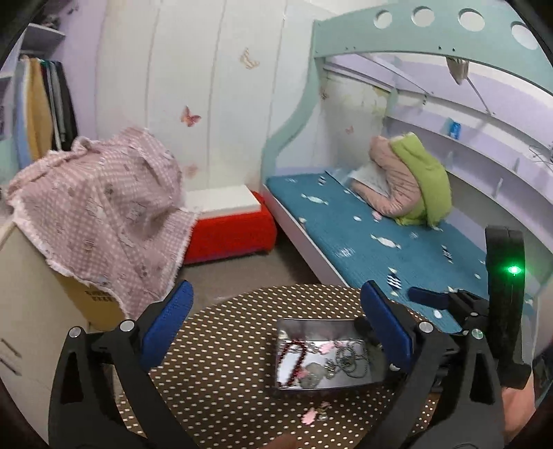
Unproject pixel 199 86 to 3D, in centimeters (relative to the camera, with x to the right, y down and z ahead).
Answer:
(-45.0, -80.0, 99.7)

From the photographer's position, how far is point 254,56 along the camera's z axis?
1005mm

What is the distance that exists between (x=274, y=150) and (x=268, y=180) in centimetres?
21.7

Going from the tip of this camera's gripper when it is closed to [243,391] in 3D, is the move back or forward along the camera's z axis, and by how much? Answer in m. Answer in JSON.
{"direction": "forward", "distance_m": 0.074}

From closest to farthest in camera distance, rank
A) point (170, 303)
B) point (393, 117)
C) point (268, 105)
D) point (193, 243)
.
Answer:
point (170, 303), point (193, 243), point (268, 105), point (393, 117)

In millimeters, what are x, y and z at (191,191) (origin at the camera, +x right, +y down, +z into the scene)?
(-568, -204, 1321)

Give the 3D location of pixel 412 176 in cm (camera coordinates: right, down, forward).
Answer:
(81.0, -27.7, 106.2)

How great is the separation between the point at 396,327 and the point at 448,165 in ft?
5.422

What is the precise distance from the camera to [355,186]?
1.405m

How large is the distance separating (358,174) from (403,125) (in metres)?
0.737

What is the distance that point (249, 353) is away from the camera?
254mm

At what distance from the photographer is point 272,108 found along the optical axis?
4.113 feet

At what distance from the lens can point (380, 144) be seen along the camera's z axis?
4.029 ft

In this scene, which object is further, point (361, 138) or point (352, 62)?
point (361, 138)

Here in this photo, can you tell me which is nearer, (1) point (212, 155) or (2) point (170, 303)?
(2) point (170, 303)

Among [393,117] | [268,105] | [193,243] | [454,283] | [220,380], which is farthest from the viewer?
[393,117]

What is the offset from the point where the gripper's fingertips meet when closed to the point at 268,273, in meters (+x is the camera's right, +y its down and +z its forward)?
(-0.055, 0.290, 1.190)

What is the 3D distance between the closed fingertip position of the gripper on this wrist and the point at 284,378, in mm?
190

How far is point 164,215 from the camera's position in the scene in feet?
3.286

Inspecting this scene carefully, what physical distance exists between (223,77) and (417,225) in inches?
60.27

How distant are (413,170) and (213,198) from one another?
4.092 ft

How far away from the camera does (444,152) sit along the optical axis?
116.0cm

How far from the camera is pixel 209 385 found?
20.3 centimetres

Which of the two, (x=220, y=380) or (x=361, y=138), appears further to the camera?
(x=361, y=138)

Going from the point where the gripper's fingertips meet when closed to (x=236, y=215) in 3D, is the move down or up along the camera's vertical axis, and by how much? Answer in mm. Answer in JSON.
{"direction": "up", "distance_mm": 78}

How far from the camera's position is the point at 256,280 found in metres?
1.258

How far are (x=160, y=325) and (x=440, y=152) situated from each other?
1807 mm
